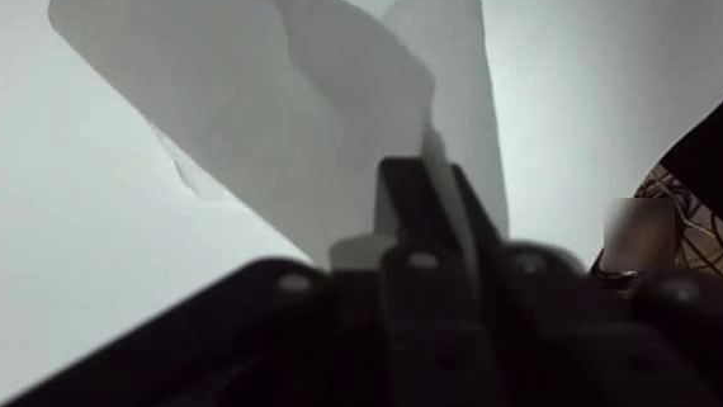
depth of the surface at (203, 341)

Somewhere near 4.2 inches.

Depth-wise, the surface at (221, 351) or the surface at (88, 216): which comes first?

The surface at (221, 351) is nearer the lens.

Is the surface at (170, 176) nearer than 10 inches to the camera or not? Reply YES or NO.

NO.

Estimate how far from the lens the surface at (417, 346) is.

4.1 inches.

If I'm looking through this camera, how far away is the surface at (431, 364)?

Approximately 3.9 inches.

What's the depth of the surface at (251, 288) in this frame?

Roughly 4.7 inches.

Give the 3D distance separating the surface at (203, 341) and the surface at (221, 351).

Roughly 0.1 inches.

